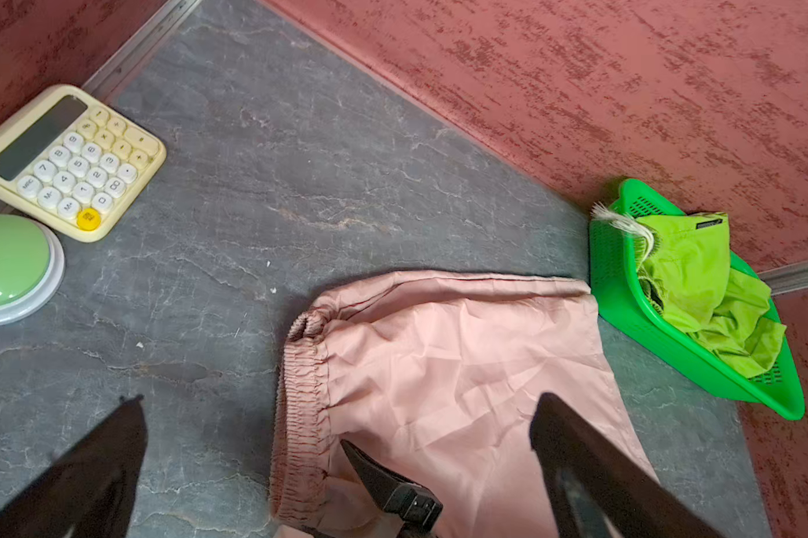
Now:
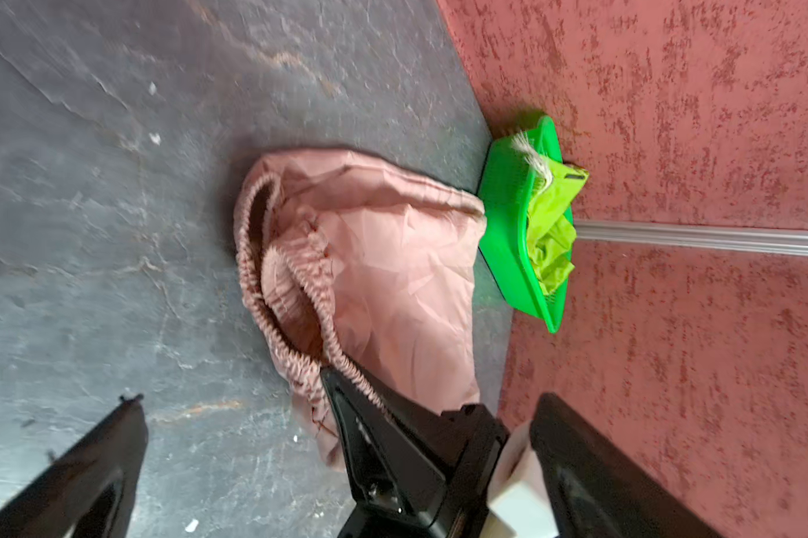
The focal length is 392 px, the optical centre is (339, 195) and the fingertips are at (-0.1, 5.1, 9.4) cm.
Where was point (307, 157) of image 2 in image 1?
[358, 286]
